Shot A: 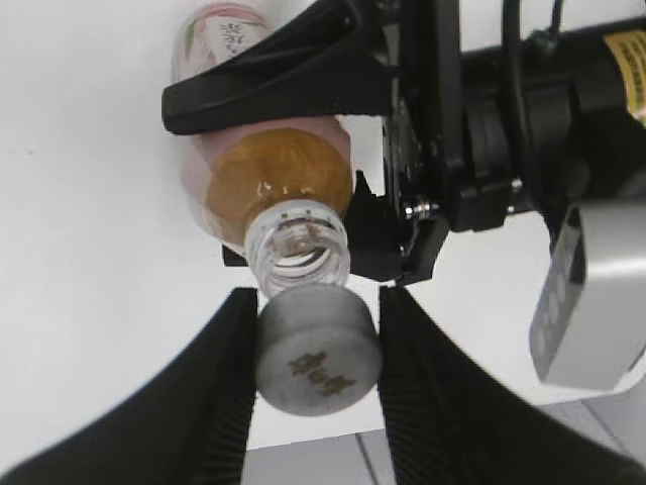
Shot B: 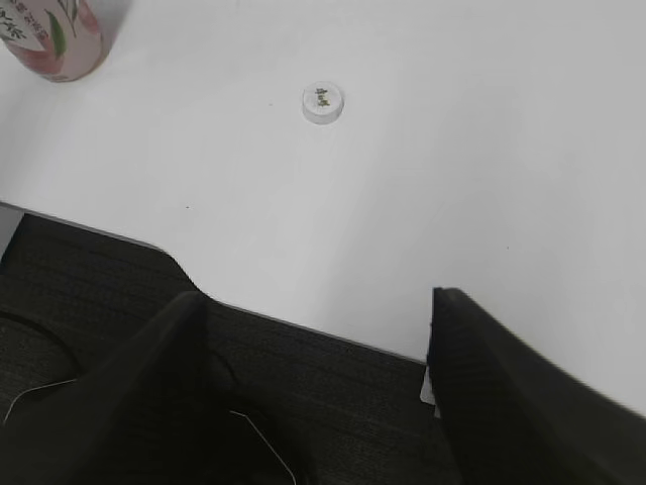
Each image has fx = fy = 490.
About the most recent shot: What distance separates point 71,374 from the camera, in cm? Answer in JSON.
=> {"result_cm": 114.5}
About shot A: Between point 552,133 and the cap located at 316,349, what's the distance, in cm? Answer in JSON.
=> {"result_cm": 10.4}
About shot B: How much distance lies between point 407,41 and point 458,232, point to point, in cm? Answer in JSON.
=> {"result_cm": 15.4}
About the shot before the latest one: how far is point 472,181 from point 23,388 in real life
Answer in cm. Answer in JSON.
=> {"result_cm": 39.4}
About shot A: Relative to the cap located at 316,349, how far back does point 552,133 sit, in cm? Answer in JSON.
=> {"result_cm": 5.2}
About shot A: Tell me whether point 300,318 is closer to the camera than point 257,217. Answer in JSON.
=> {"result": true}
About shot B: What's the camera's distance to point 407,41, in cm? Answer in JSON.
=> {"result_cm": 37.6}
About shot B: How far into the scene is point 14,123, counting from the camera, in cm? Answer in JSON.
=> {"result_cm": 36.9}
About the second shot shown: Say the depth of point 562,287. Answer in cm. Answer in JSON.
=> {"result_cm": 31.2}
